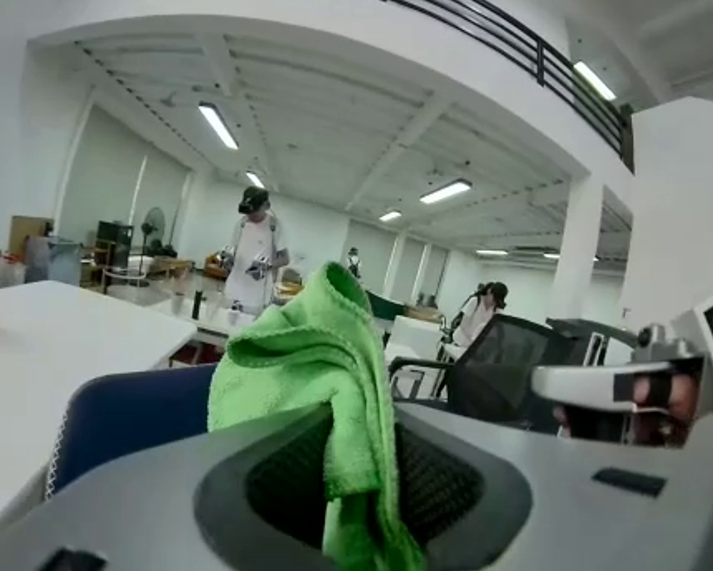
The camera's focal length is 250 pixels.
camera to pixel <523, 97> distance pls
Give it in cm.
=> 141.1 cm.
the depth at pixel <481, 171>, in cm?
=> 295.4 cm.
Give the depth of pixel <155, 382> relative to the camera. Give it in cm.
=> 26.0 cm.
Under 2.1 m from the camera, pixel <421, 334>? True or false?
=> False.
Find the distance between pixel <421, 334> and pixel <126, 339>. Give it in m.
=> 4.082 m.
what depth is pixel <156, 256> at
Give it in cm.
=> 405.9 cm.
